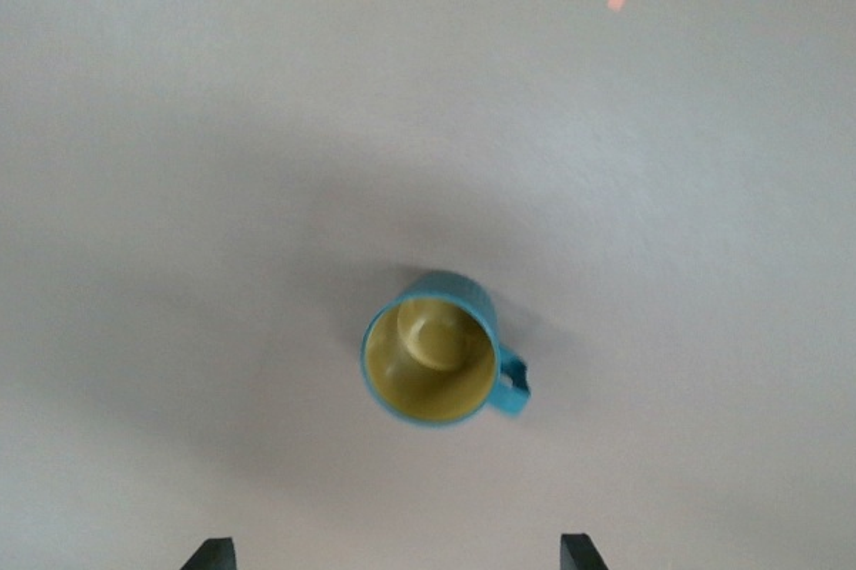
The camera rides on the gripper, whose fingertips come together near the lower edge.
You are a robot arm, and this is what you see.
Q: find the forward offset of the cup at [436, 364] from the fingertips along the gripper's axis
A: 244 millimeters
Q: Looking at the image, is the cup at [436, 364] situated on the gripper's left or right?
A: right
